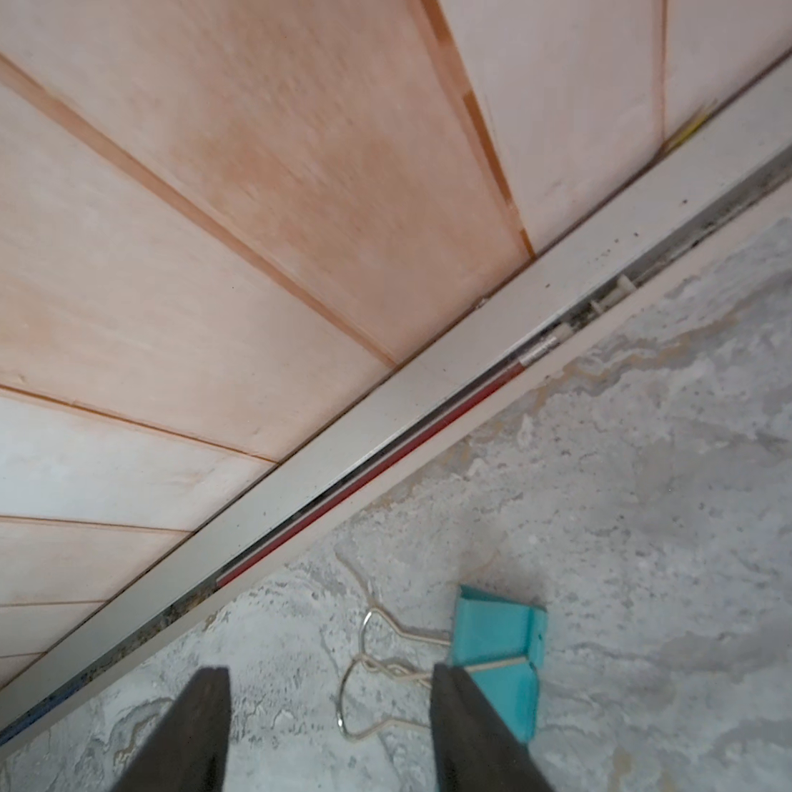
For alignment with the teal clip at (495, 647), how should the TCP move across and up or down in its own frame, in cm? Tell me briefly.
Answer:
Shift 5cm right and 3cm down.
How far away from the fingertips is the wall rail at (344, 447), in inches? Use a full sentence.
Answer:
The gap from the gripper tips to the wall rail at (344, 447) is around 4in.
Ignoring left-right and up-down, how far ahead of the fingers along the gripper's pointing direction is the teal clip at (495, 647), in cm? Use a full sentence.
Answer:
The approach-axis offset between the TCP and the teal clip at (495, 647) is 3cm.
